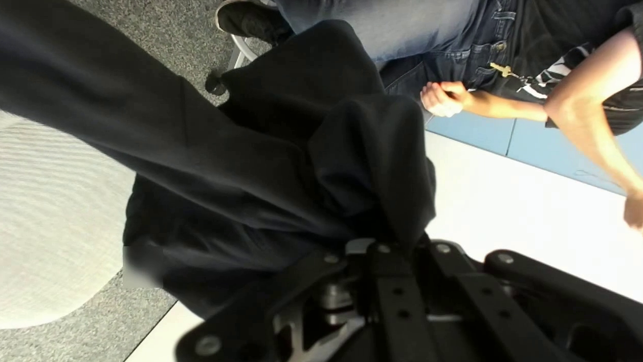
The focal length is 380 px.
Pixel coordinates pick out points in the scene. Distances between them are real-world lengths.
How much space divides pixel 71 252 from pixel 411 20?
0.788 metres

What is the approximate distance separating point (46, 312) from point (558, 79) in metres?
1.356

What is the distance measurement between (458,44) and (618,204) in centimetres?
115.4

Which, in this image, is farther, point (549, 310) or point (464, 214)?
point (464, 214)

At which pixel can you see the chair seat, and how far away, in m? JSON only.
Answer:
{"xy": [50, 215], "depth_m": 0.651}

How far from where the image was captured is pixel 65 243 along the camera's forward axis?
27.25 inches

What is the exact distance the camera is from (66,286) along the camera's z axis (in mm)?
728

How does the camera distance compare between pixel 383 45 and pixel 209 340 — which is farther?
pixel 383 45

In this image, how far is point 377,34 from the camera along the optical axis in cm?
73.8

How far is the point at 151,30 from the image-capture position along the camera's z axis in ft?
3.915

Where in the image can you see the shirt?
(240,174)

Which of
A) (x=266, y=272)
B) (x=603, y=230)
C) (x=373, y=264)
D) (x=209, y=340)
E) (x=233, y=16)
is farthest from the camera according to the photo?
(x=603, y=230)

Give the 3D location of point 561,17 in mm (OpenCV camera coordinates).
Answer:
(590, -403, 922)

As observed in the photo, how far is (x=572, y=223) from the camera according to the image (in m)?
1.536

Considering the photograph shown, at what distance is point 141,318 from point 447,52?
160.1cm

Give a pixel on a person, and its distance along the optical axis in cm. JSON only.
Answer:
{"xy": [404, 32], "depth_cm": 75.7}

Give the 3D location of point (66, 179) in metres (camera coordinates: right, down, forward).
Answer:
(-0.439, -0.003, 0.651)

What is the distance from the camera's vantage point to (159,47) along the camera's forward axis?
1232mm

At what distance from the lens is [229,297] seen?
17.5cm

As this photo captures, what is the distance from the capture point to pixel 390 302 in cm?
9.2
